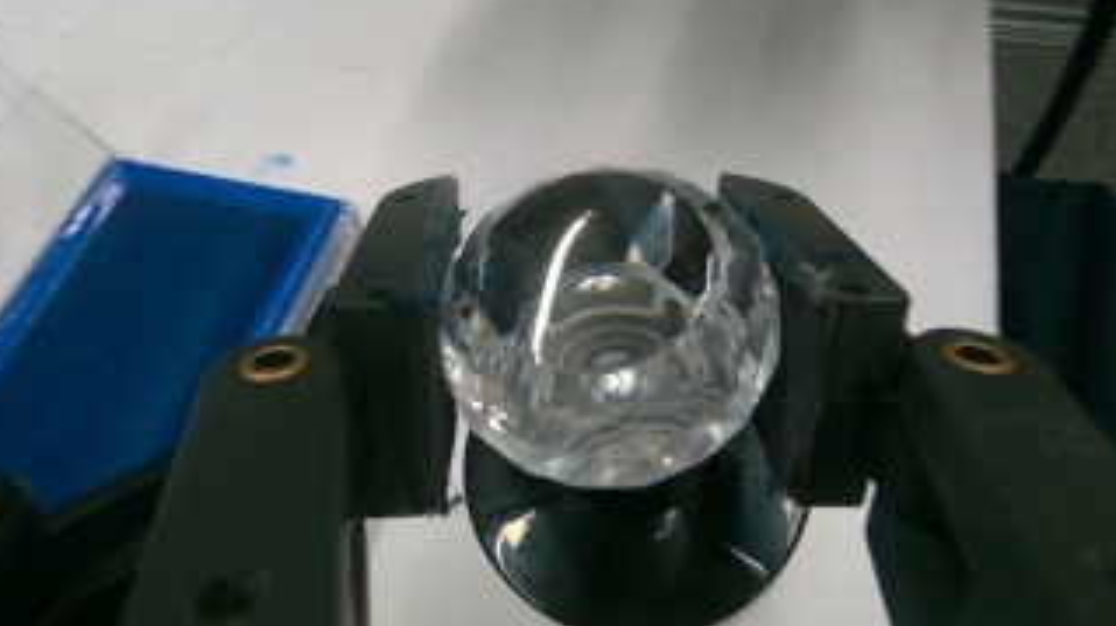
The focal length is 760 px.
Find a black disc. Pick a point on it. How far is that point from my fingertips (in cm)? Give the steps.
Where the fingertips would meet: at (584, 258), depth ≈ 10.8 cm
Black disc: at (638, 561), depth ≈ 9.7 cm
Forward = object depth - fingertip depth = 9.7 - 10.8 = -1.1 cm
Right of the fingertips ≈ 0.6 cm
Down from the fingertips ≈ 3.9 cm
Distance = √(forward² + right² + down²) = √((-1.1)² + 0.6² + 3.9²) = 4.1 cm
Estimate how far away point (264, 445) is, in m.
0.065
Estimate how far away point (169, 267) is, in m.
0.222
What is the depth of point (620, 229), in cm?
8.9
